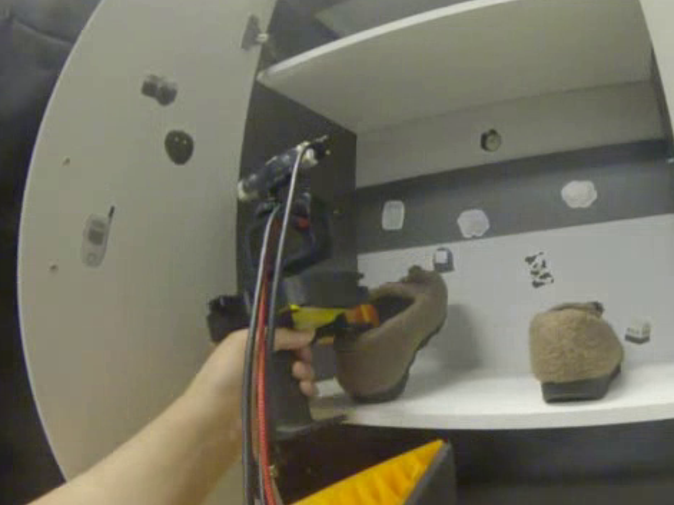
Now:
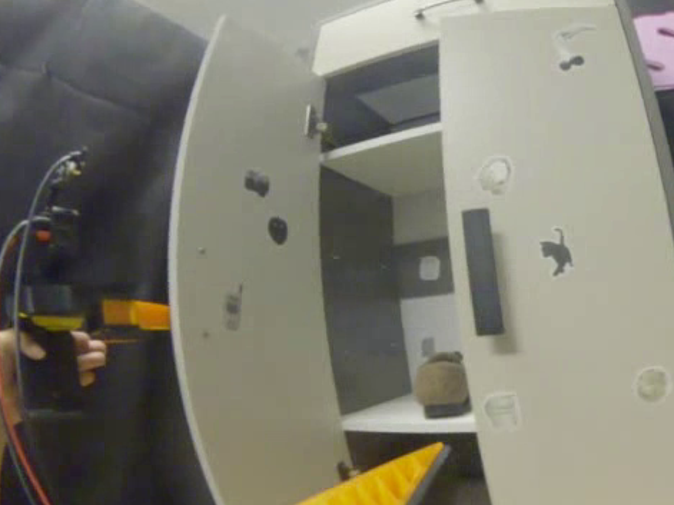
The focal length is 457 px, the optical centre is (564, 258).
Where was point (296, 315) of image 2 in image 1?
[190, 258]
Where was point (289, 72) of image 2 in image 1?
out of view
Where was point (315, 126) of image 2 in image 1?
[254, 37]
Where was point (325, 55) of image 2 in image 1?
out of view
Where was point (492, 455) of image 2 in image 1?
hidden
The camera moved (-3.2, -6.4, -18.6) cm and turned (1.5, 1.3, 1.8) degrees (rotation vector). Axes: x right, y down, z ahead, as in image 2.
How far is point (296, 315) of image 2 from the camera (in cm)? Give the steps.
Same point in image 1: (190, 258)
Lens distortion: too large to triangulate
Estimated depth ≈ 52.5 cm
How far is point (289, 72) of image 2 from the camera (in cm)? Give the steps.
Same point in image 1: out of view, so can't triangulate
Estimated depth ≈ 53.8 cm
